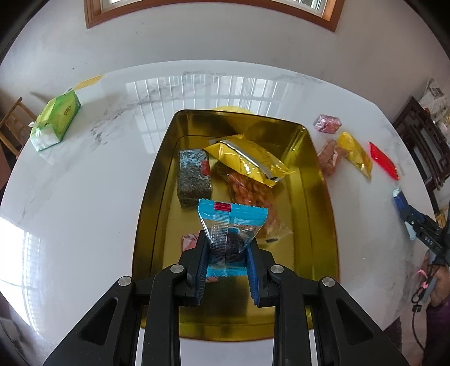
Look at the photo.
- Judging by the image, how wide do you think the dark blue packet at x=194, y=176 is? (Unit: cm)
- About 3.5 cm.
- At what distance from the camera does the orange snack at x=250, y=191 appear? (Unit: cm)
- About 18.3 cm.
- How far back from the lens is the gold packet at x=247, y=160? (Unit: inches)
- About 7.1 in.
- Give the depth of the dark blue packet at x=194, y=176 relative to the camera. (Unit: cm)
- About 17.9 cm.
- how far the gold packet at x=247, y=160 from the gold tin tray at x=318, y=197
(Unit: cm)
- About 9.0 cm.
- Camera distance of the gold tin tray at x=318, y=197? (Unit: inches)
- About 7.0 in.
